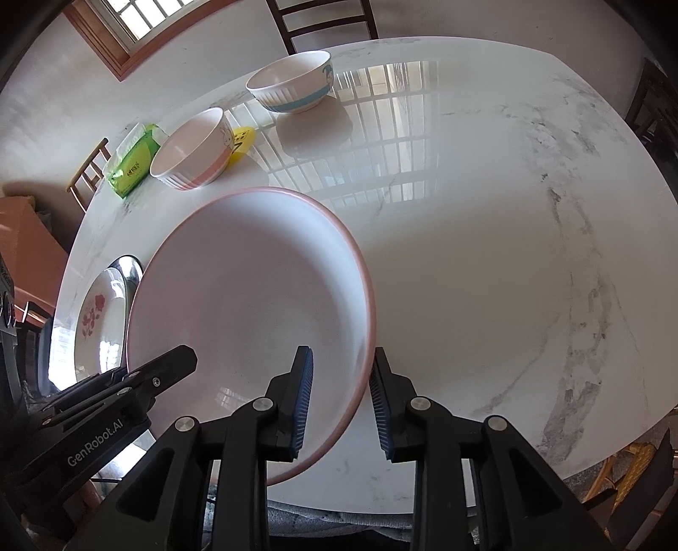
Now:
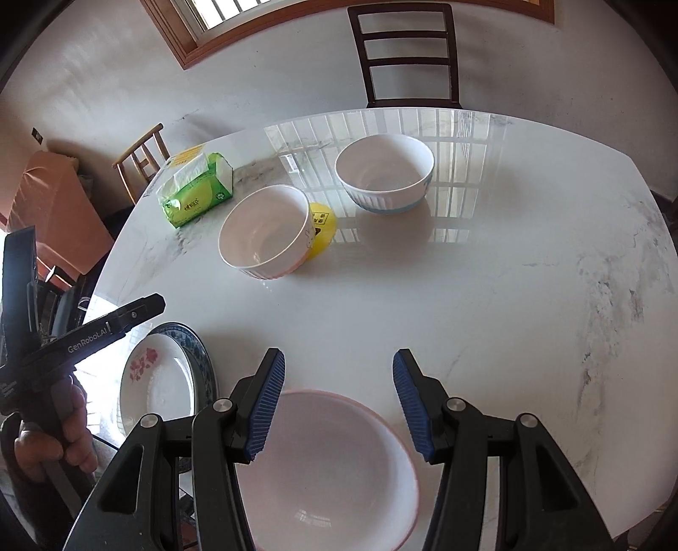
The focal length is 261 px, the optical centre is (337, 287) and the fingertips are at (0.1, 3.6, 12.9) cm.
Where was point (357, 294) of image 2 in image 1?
[274, 173]
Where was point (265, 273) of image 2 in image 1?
[188, 174]
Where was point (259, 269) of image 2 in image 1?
[182, 169]
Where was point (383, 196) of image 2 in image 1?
[286, 87]
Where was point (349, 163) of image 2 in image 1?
[260, 82]
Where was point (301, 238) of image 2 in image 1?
[216, 133]
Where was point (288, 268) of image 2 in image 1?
[209, 166]
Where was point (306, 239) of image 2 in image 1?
[222, 136]
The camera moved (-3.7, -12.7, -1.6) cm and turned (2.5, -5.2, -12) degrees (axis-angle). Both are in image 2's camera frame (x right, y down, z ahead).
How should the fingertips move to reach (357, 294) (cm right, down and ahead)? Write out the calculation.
In image 1: (274, 173)
Lens distortion: too large to triangulate
Estimated depth ≈ 27.8 cm
Right of the camera = (x - centre x) × depth / focal length = (357 - 337) × 27.8 / 261 = 2.1 cm
Down from the camera = (y - centre y) × depth / focal length = (294 - 287) × 27.8 / 261 = 0.7 cm
Offset = (right, down, depth) - fingertips = (2.1, 0.7, 27.8) - (0.1, 3.6, 12.9) = (2.0, -2.9, 14.9) cm
Would the fingertips close on that exact spot? no
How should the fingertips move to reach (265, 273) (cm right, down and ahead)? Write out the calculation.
In image 1: (188, 174)
Lens distortion: too large to triangulate
Estimated depth ≈ 26.6 cm
Right of the camera ≈ -7.5 cm
Down from the camera ≈ -1.5 cm
Offset = (right, down, depth) - fingertips = (-7.5, -1.5, 26.6) - (0.1, 3.6, 12.9) = (-7.6, -5.1, 13.7) cm
Would the fingertips close on that exact spot? no
